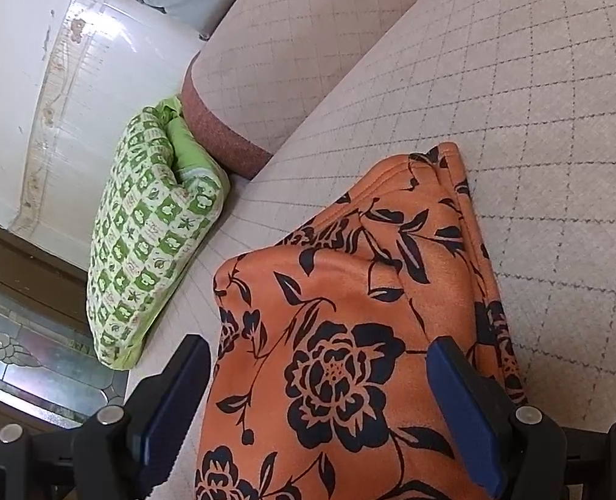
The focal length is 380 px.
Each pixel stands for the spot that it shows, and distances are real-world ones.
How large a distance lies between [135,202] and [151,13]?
1.579 ft

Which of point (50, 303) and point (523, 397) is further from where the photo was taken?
point (50, 303)

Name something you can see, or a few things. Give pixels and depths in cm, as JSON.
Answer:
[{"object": "folded orange garment", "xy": [344, 394], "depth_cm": 15.8}]

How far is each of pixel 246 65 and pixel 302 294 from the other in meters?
0.464

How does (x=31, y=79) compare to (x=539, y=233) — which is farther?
(x=31, y=79)

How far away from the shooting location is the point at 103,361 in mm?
720

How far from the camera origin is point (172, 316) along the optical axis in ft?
2.147

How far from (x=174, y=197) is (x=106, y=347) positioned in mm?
384

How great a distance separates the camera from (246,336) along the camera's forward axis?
0.282 meters

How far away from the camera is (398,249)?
169 millimetres

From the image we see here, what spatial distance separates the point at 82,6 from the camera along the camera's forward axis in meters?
0.650

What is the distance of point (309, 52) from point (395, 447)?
1.773 feet

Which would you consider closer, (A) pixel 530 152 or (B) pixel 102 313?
(A) pixel 530 152

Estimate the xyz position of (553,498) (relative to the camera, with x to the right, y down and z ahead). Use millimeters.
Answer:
(45, 46, 46)

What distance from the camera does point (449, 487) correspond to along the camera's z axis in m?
0.096

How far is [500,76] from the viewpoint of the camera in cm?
23.0

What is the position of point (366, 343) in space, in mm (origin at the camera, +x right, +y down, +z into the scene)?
(26, 42, 162)

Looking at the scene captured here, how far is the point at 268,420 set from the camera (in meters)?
0.192
